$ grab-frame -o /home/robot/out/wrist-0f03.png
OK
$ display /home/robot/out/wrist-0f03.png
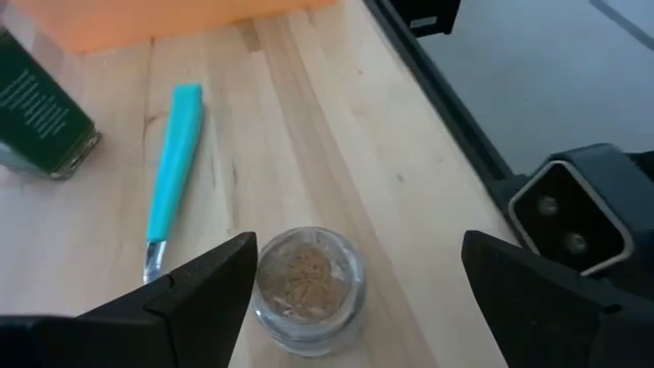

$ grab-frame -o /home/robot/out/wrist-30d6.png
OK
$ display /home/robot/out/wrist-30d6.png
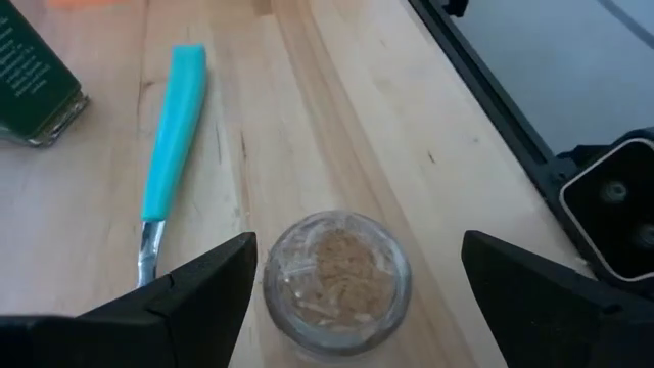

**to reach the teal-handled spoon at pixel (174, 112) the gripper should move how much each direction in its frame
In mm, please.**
Left 89 mm, up 33 mm, forward 73 mm.

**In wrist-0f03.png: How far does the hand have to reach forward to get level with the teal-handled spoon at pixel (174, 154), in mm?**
About 87 mm.

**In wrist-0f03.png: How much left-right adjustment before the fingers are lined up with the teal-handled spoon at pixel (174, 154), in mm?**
Left 99 mm.

